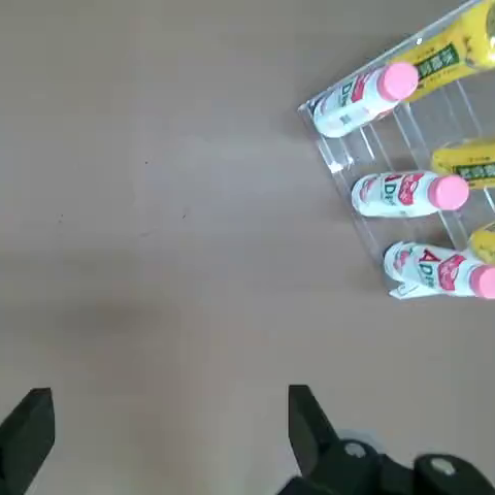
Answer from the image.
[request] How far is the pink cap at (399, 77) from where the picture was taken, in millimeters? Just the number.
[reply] 431
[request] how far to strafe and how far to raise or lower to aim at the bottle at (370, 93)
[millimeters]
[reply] 209 right; 199 up
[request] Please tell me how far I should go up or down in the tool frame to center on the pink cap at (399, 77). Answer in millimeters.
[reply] 208 up
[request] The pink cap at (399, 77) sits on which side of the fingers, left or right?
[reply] right
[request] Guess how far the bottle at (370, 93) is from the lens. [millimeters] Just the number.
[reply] 459
